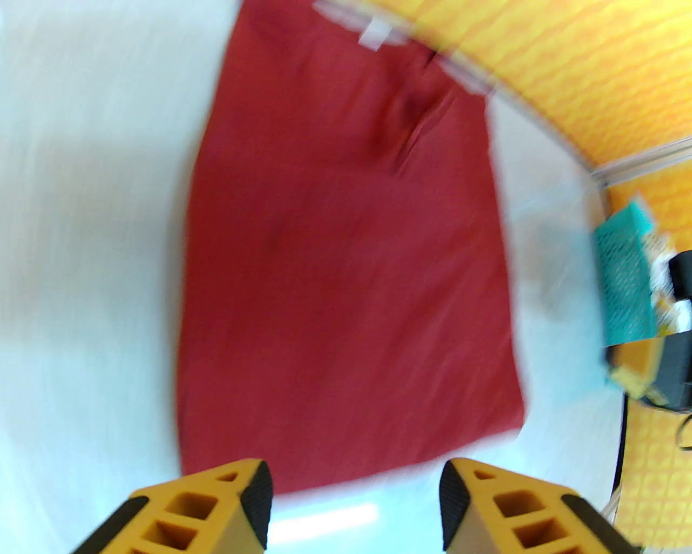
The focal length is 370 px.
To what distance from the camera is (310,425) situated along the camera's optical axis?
8.18 inches

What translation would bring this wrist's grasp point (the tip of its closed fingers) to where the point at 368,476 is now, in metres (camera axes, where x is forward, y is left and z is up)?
(0.133, -0.021, -0.084)

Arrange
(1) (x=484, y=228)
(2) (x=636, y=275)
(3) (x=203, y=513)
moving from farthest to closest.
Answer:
(2) (x=636, y=275)
(1) (x=484, y=228)
(3) (x=203, y=513)

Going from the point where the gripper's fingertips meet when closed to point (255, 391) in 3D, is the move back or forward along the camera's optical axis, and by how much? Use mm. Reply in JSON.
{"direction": "forward", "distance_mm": 104}

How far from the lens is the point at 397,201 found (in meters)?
0.271

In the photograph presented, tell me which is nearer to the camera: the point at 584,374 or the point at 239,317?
the point at 239,317

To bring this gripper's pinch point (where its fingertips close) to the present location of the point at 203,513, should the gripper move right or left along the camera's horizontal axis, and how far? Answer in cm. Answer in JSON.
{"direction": "left", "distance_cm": 3.0}

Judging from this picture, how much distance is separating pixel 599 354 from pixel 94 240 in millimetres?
631

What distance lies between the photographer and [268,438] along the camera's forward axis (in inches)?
7.62

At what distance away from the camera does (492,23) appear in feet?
1.071

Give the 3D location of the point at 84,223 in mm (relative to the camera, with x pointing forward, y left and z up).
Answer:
(162, 149, 37)

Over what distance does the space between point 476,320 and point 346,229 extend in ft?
0.463

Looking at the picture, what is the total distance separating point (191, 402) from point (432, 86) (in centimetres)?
35.8

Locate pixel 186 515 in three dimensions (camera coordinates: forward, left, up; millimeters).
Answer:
(64, 36, -52)

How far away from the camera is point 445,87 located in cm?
34.3

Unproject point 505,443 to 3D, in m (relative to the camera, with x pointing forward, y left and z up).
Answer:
(0.306, -0.158, -0.154)

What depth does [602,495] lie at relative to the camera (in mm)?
448

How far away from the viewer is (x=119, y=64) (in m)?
0.177

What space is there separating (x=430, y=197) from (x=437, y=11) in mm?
261

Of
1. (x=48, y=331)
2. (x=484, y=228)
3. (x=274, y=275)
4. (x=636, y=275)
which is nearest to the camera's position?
(x=48, y=331)

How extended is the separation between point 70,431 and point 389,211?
261 millimetres

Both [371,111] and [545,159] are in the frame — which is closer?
[371,111]

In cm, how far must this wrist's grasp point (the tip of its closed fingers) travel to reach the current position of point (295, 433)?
12.0

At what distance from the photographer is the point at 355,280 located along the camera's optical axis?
0.242 meters

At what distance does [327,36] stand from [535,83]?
1.152ft

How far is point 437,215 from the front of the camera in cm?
29.4

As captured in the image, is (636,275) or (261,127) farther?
(636,275)
